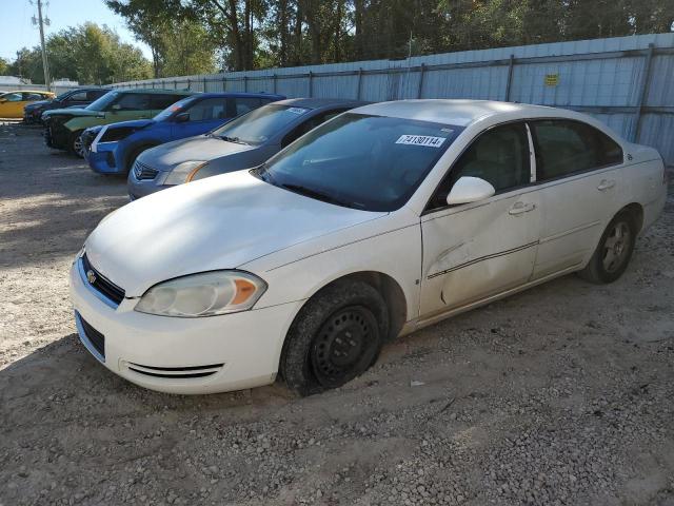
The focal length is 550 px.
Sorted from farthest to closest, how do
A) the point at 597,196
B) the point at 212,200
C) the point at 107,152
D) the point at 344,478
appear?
the point at 107,152, the point at 597,196, the point at 212,200, the point at 344,478

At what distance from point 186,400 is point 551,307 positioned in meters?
2.81

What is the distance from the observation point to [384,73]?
15.5 metres

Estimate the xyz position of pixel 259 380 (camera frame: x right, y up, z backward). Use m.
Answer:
(-0.39, -0.64, -2.75)

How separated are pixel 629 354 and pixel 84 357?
11.2 ft

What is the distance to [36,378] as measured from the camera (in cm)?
306

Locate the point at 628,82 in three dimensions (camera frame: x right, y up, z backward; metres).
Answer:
(5.30, 3.09, -9.94)

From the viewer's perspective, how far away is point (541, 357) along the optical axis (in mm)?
3465

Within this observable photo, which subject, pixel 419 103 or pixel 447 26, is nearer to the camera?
pixel 419 103

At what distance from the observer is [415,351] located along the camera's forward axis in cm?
352

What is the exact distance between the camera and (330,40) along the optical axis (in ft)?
98.0

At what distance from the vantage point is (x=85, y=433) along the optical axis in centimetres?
264

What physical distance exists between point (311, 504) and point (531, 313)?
2516 mm

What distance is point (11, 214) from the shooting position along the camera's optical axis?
713 centimetres

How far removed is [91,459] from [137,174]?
14.9 ft

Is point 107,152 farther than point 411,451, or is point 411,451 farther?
point 107,152

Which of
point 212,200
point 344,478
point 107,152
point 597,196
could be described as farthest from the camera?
point 107,152

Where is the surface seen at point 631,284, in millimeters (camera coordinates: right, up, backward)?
(2536, -268, -4707)

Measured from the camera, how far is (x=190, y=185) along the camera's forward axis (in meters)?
3.89

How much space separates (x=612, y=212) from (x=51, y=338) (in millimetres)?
4219

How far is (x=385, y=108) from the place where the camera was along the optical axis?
164 inches

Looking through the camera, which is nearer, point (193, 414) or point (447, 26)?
point (193, 414)

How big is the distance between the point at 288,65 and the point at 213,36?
656cm
